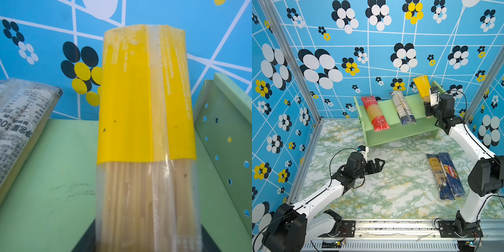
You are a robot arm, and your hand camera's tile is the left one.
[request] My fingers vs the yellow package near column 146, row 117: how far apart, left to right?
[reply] The left/right gap between the gripper fingers and the yellow package near column 146, row 117 measures 0.3 centimetres to the right.
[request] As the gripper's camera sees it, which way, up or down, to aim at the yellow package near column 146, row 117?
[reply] To face the yellow package near column 146, row 117 head-on, the arm should shift in its camera frame up.
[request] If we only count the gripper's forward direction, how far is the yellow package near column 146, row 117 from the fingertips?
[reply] For the fingertips to be even with the yellow package near column 146, row 117, the arm must advance 1.6 centimetres.
